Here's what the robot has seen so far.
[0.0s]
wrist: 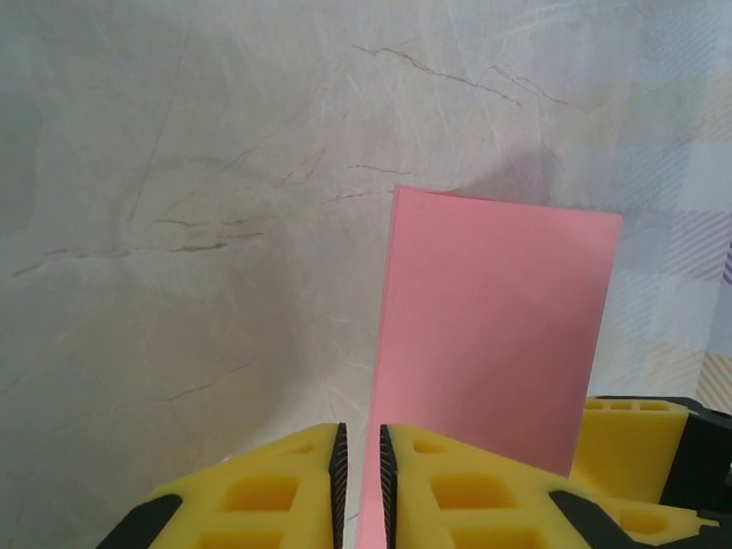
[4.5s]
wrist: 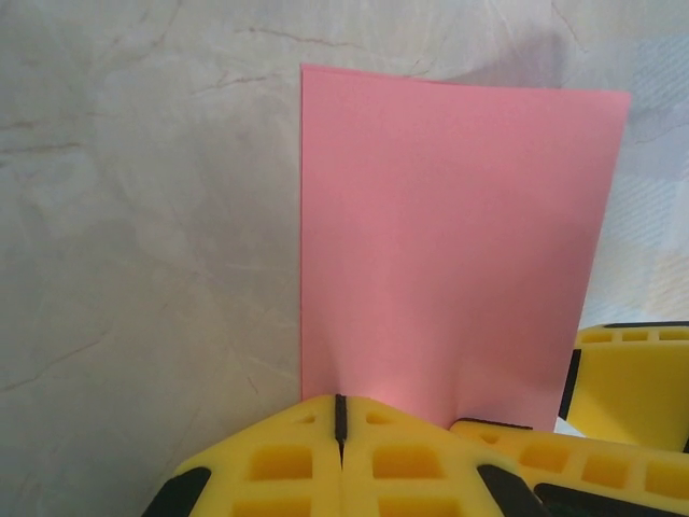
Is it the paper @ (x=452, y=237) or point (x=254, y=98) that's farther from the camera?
The paper @ (x=452, y=237)
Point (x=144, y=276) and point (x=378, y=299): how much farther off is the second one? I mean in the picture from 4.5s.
3.1 cm
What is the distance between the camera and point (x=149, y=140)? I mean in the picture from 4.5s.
5.6 cm
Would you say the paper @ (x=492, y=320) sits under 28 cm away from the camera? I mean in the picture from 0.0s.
Yes
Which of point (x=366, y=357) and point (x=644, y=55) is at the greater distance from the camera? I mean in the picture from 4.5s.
Point (x=644, y=55)
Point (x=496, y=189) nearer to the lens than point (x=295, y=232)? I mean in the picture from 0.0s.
No
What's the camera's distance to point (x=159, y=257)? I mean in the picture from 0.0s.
7.6 cm
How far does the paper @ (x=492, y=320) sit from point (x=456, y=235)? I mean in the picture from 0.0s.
2.8 cm
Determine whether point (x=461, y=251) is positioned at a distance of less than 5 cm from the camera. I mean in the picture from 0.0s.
No
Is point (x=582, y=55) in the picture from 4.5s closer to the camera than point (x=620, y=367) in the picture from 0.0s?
Yes
